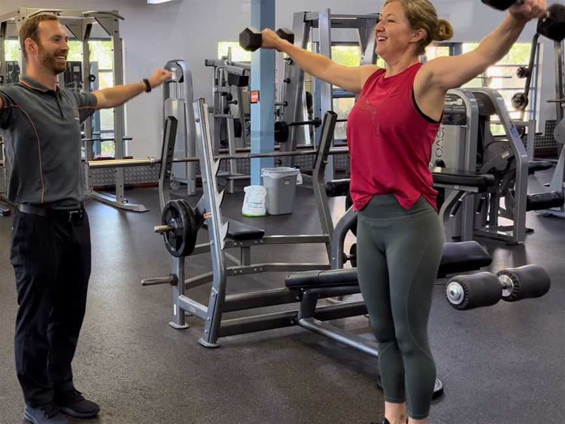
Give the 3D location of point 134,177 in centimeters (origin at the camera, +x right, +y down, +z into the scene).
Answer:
(-184, -43, 855)

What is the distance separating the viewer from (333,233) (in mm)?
3551

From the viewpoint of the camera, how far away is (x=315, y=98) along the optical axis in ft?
25.9

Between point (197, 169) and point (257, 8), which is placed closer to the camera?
point (257, 8)

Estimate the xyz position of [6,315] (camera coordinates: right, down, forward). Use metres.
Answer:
(-1.45, 0.54, 3.61)

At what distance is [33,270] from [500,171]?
4.12 meters

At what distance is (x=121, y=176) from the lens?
7066mm

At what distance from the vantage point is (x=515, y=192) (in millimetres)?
5254

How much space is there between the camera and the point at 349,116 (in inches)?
74.0

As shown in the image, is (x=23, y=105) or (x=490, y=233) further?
(x=490, y=233)

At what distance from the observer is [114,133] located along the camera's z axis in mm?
6941

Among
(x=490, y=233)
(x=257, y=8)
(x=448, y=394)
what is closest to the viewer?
(x=448, y=394)

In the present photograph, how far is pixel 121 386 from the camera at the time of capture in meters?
2.72

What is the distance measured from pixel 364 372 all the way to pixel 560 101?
17.3ft

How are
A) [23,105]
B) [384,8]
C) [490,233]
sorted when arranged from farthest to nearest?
[490,233], [23,105], [384,8]

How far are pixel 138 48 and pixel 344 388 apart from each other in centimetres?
672

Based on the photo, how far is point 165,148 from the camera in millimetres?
3416

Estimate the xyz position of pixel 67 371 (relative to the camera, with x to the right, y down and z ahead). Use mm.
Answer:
(-751, 556, 2408)

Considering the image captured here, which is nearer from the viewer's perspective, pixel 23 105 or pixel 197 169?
pixel 23 105

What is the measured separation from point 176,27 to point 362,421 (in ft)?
23.5

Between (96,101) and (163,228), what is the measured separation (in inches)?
35.9

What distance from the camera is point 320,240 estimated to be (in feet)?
12.1

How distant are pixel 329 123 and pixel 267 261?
162 cm
